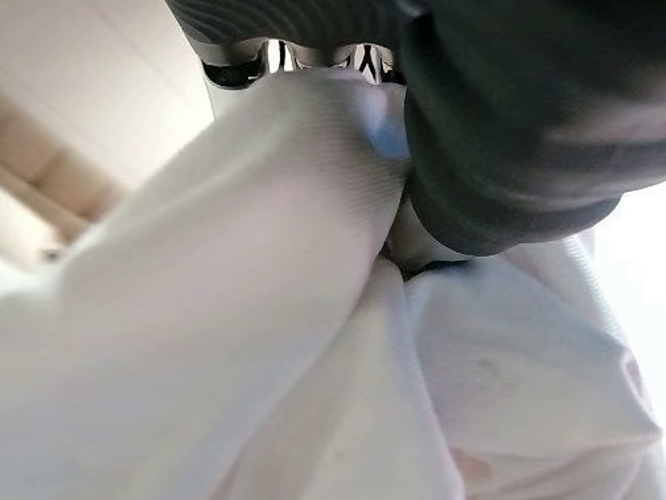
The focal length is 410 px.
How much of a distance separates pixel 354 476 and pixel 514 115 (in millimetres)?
79

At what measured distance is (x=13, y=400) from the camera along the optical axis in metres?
0.101

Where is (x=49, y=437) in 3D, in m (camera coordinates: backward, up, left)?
(-0.101, -0.045, 0.068)

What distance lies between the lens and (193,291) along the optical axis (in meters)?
0.101

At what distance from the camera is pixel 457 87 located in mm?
61

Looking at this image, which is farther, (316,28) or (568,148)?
(316,28)

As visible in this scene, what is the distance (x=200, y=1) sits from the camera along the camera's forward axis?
84 millimetres

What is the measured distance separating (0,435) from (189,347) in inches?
1.94

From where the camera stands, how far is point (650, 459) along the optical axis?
3.83 inches

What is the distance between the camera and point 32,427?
0.333 feet

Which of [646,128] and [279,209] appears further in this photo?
[279,209]

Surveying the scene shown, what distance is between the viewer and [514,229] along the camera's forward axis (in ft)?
0.242

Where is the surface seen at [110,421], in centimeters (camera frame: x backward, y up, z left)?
(-10.1, -4.1, 5.3)

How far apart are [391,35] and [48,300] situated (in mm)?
99

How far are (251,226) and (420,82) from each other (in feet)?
0.169

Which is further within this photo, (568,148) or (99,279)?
(99,279)

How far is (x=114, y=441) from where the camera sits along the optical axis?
3.95 inches

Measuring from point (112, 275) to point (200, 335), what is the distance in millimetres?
25

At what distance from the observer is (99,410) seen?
101 mm

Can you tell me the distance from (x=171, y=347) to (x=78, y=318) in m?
0.023

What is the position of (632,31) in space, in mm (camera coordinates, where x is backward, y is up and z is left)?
(-42, 23, -32)
